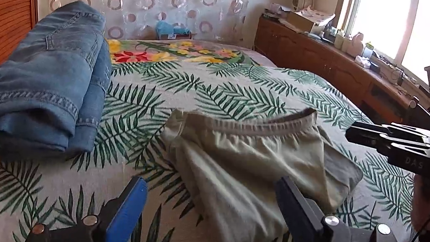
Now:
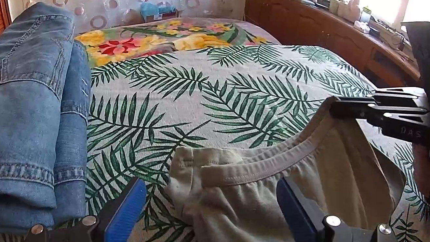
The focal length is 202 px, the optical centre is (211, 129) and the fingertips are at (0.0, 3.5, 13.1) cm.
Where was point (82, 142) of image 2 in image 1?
[100, 105]
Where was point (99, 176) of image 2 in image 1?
[107, 132]
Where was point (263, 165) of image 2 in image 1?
[232, 124]
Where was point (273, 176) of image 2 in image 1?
[236, 135]
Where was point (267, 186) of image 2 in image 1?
[229, 139]
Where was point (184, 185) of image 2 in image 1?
[174, 131]
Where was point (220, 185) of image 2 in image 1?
[197, 127]
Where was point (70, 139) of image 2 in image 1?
[92, 100]
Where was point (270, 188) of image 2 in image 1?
[231, 141]
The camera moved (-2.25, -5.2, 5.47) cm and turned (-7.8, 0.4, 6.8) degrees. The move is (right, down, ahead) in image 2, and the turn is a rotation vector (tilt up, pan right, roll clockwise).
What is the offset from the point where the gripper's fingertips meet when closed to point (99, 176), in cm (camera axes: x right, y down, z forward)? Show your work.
In image 1: (107, 132)
Lens distortion: too large to triangulate
Depth ≈ 15.2 cm
Right of the camera ≈ -9.7 cm
Down from the camera ≈ 4.1 cm
From the fingertips = (right, down, depth) − fingertips = (-9.7, 4.1, 15.2) − (0.0, 3.5, 13.1) = (-9.7, 0.6, 2.1) cm
If I closed now, would that point be between the fingertips? no
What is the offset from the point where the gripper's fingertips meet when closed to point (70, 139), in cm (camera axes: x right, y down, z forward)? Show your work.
In image 1: (92, 100)
Lens distortion: too large to triangulate
Depth ≈ 13.9 cm
Right of the camera ≈ -11.8 cm
Down from the camera ≈ 0.8 cm
From the fingertips = (right, down, depth) − fingertips = (-11.8, 0.8, 13.9) − (0.0, 3.5, 13.1) = (-11.8, -2.7, 0.8) cm
If I closed now, would that point be between the fingertips? no
